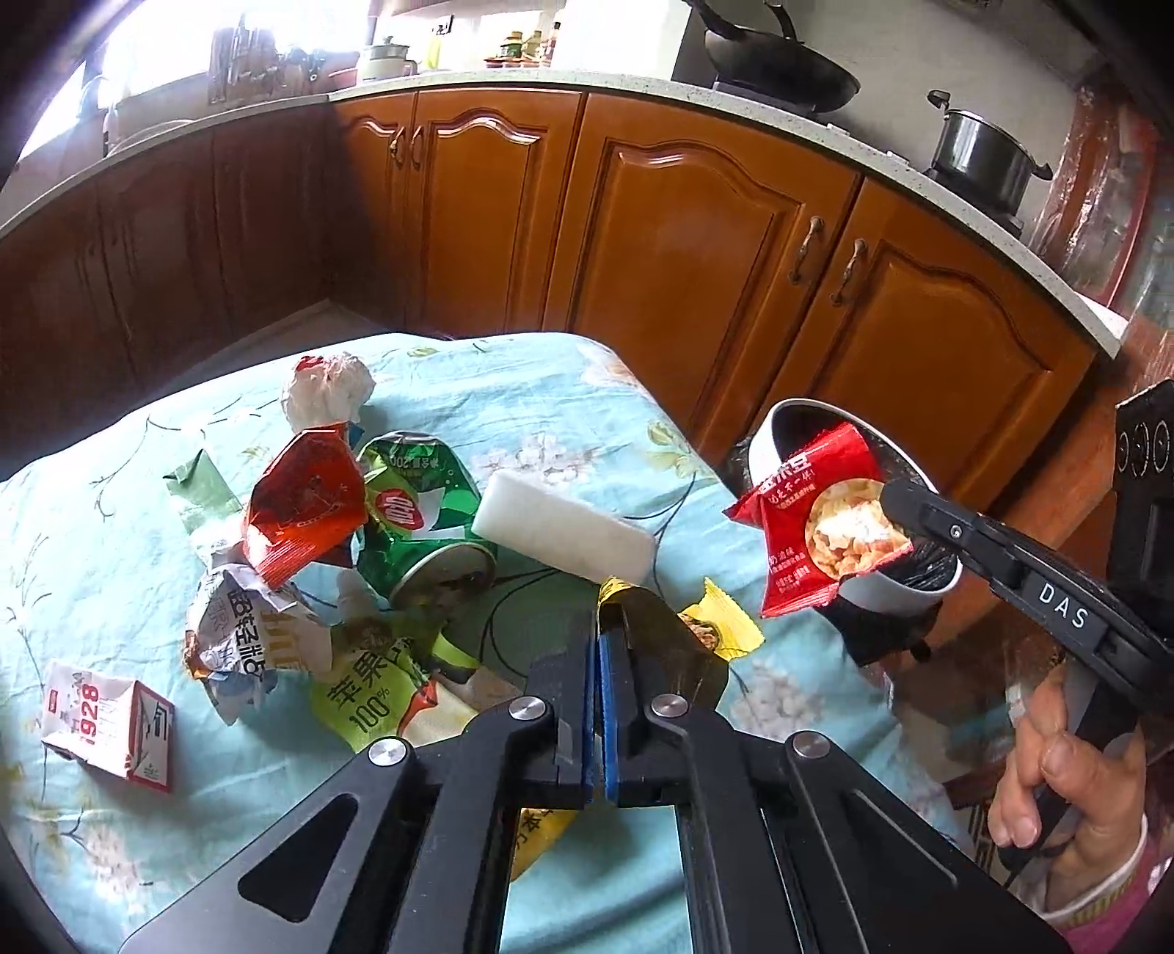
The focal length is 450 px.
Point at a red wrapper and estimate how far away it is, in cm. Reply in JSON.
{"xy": [301, 498], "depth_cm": 15.1}
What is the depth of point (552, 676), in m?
0.090
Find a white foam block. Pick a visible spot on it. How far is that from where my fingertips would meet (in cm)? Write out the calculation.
Where the fingertips would meet: pixel (593, 619), depth ≈ 13.1 cm
White foam block: pixel (562, 531), depth ≈ 18.9 cm
Ahead = object depth − fingertip depth = 18.9 − 13.1 = 5.8 cm
Right of the fingertips ≈ -1.3 cm
Down from the fingertips ≈ -2.2 cm
Straight-line distance = √(ahead² + right² + down²) = √(5.8² + (-1.3)² + (-2.2)²) = 6.3 cm
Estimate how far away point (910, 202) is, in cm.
39.0
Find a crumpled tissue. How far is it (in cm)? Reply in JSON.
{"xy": [327, 388], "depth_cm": 22.8}
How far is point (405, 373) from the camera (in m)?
0.316
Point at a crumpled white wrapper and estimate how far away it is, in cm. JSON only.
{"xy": [243, 639], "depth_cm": 12.0}
